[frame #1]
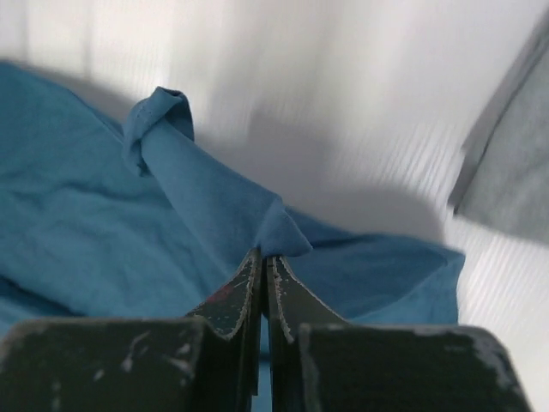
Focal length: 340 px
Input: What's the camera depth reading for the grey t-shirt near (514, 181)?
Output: 0.214 meters
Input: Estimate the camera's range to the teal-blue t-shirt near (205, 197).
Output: 0.161 meters
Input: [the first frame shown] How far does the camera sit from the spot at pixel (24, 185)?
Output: 0.333 meters
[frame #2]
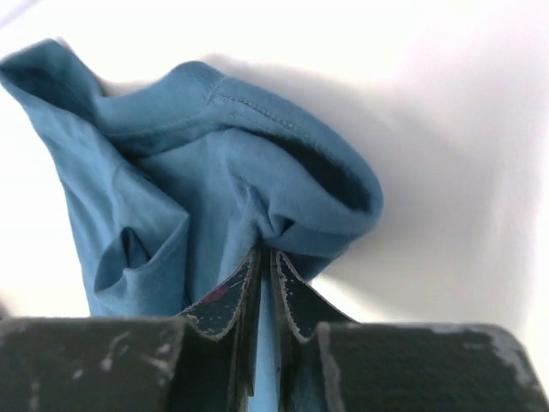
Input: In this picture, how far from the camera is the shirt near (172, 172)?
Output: 0.181 meters
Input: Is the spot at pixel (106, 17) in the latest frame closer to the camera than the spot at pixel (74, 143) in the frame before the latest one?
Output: yes
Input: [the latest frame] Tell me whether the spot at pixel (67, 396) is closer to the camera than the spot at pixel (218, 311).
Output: yes
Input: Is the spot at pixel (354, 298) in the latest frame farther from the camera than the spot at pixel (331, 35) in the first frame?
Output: no
